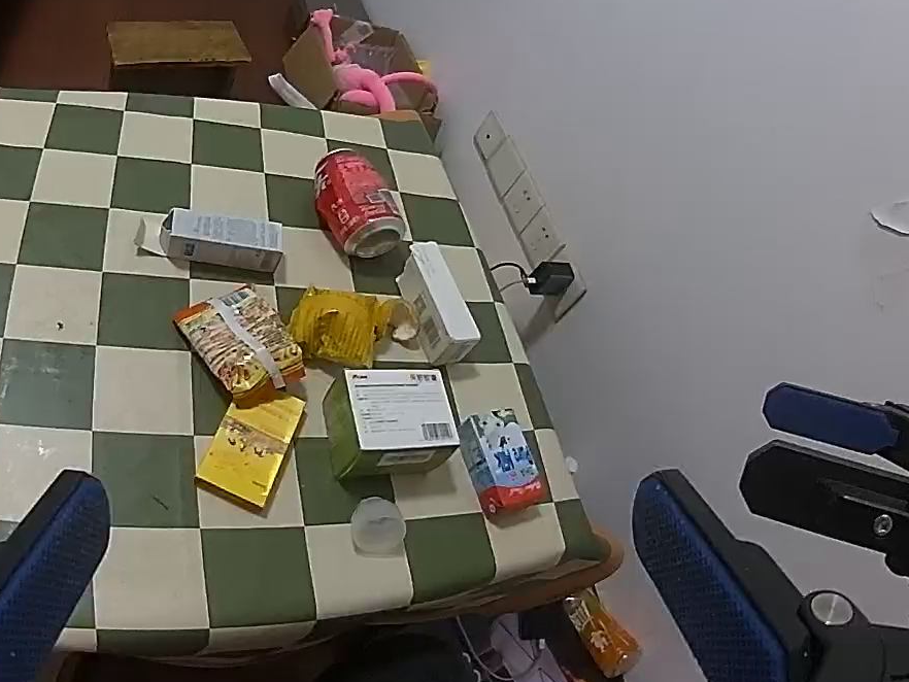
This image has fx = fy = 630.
spatial distance the gold box at (x=253, y=448) to the crumpled yellow wrapper at (x=339, y=325)	12.8 cm.
further back: the milk carton at (x=501, y=462) or the pink toy at (x=365, y=76)	The pink toy.
the pink toy at (x=365, y=76)–the snack packet at (x=240, y=350) distance	94.6 cm.
front-most of the small wooden stool at (x=176, y=46), the green-and-cream checkered table at (x=35, y=312)	The green-and-cream checkered table.
the red can at (x=356, y=201) max extent	12.1 cm.
